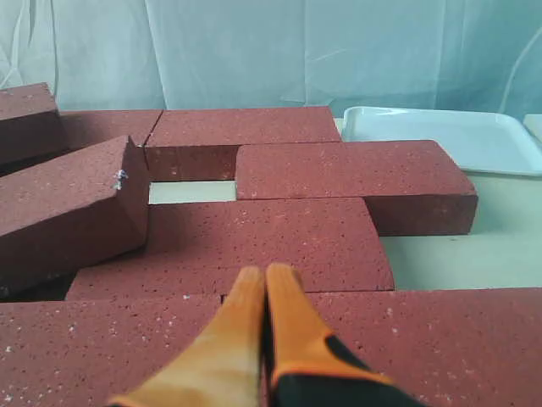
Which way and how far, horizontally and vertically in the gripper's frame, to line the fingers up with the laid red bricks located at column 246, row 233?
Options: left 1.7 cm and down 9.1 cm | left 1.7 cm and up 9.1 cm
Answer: left 1.7 cm and down 9.1 cm
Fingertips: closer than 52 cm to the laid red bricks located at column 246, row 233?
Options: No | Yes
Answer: Yes
